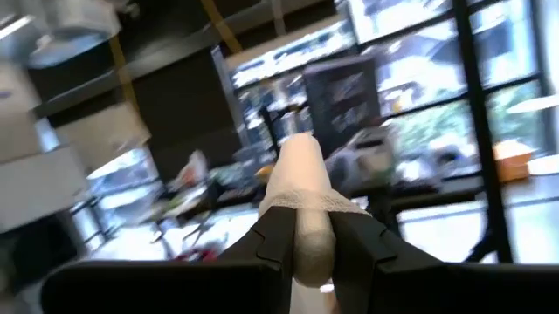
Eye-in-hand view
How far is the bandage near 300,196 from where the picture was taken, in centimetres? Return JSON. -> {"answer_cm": 10.0}
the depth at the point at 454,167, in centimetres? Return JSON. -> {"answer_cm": 109.6}
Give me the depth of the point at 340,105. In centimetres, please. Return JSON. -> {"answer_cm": 113.7}
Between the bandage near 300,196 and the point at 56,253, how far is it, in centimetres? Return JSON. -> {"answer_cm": 497.7}
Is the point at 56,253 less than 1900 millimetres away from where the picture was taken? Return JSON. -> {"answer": false}
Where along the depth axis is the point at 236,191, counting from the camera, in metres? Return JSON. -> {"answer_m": 2.297}
